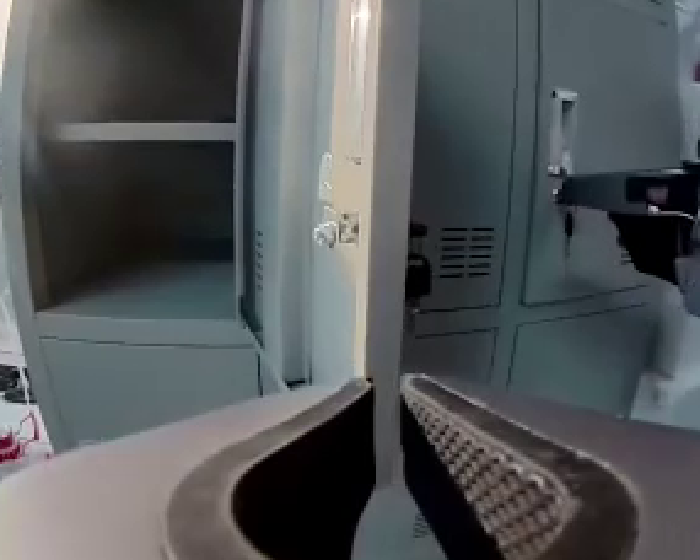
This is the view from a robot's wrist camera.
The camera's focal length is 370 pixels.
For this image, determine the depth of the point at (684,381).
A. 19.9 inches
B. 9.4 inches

A.

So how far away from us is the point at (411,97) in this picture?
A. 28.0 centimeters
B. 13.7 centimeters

B.

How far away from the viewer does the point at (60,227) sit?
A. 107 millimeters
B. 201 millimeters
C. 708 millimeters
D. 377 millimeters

D.

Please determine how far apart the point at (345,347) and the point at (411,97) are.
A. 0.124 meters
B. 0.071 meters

A.

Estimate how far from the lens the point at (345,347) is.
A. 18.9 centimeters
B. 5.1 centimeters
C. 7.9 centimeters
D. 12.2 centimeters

A.

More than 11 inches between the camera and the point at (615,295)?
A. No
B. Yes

B.

